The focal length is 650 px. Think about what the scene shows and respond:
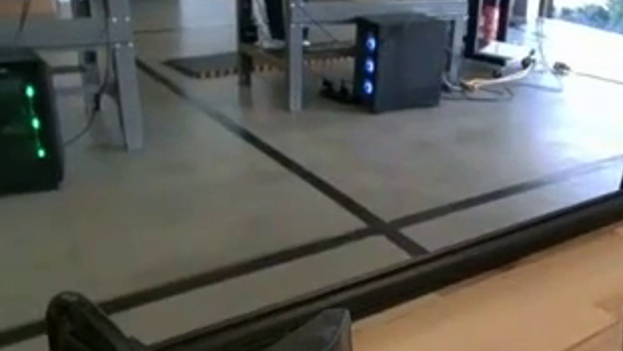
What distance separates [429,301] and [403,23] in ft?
9.500

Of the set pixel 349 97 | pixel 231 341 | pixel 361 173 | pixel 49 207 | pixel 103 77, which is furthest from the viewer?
pixel 349 97

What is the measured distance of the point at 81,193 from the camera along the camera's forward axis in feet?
8.211

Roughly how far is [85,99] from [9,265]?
140.4 centimetres

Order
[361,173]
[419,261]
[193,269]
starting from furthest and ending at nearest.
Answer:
[361,173], [193,269], [419,261]

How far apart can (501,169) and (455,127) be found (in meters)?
0.539

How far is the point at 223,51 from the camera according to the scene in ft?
14.615

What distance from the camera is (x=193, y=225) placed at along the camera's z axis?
2.259 m

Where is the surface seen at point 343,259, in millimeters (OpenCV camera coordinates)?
(104, 265, 2046)

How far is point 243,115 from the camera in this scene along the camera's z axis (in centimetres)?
334.3

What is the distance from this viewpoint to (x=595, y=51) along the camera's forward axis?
4367 millimetres

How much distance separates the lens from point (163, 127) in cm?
313.8

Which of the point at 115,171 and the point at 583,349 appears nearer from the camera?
the point at 583,349

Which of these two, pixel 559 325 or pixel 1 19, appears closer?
pixel 559 325

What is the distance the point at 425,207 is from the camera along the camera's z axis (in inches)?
93.91

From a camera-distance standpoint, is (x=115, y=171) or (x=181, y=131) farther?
(x=181, y=131)

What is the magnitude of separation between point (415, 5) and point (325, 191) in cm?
139.1

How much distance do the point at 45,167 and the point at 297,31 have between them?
4.165 ft

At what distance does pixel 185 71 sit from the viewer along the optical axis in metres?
4.037

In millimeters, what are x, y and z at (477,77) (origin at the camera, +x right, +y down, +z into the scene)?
(975, -577, 3747)

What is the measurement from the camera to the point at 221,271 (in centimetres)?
198.2

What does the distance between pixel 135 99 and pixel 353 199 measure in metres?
1.015

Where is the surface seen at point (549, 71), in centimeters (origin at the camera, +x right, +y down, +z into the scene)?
(155.5, -68.8, 410.6)
